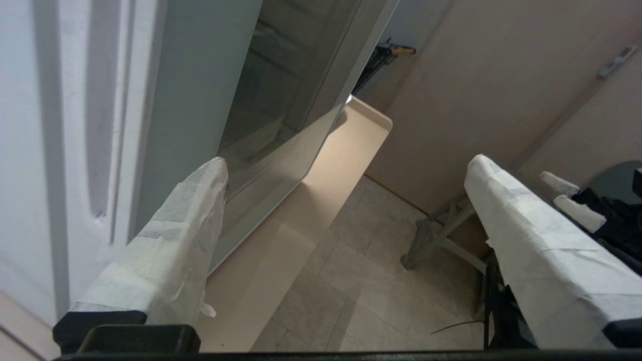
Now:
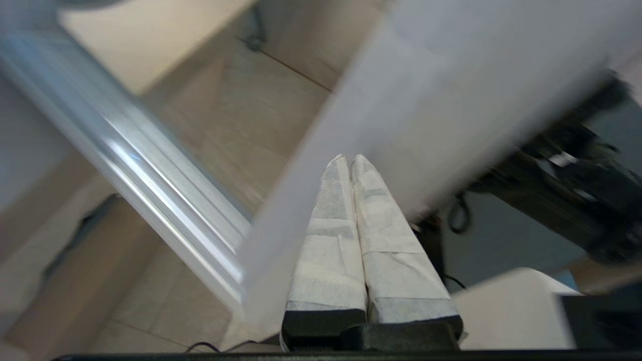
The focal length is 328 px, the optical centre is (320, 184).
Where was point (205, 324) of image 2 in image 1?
out of view
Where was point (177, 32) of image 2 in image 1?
[353, 150]
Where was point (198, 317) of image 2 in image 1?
out of view
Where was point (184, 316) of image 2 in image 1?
out of view
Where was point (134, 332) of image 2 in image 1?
out of view
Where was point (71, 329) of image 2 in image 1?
out of view
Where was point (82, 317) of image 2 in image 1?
out of view
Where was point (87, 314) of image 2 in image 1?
out of view
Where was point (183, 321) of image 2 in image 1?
out of view
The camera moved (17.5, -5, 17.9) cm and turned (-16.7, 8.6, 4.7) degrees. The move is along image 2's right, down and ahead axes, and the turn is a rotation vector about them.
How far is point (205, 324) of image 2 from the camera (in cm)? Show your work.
In image 1: out of view, so can't triangulate
Depth ≈ 113.6 cm
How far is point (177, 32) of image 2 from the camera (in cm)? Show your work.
In image 1: (353, 150)
Lens distortion: small
With the camera's turn undone = (353, 150) rotated by (16.7, -8.6, -4.7) degrees = (297, 47)
Disparity in x = 297 − 177 = 120 px
Pixels from centre = 297 − 320 = -23 px
Depth = (focal length × move right − pixels from centre × move ahead) / disparity = (328 × 17.5 − (-23) × 17.9) / 120 = (5740 − (-411.7)) / 120 = 6151.7 / 120 = 51.3 cm
